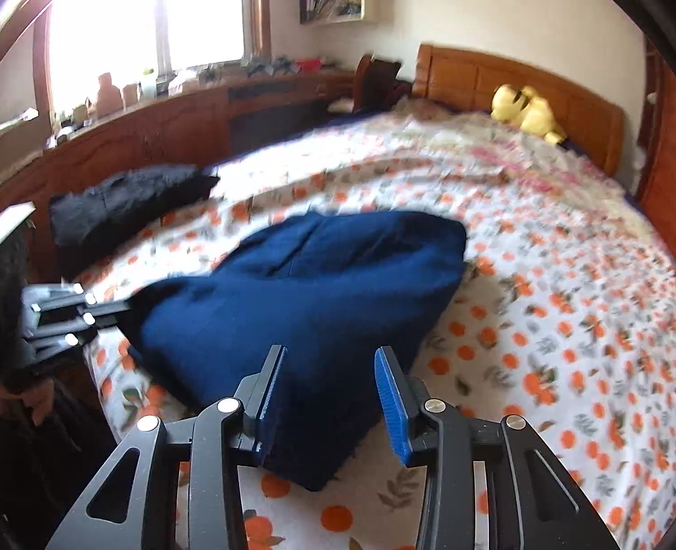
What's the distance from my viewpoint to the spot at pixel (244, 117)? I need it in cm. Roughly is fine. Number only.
116
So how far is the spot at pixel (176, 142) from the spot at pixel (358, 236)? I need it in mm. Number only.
1060
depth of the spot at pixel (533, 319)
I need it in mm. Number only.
277
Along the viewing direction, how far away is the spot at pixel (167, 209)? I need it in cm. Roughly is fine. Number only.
42
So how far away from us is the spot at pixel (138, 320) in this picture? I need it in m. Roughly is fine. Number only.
0.18
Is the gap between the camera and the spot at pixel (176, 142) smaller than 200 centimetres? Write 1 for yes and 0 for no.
1
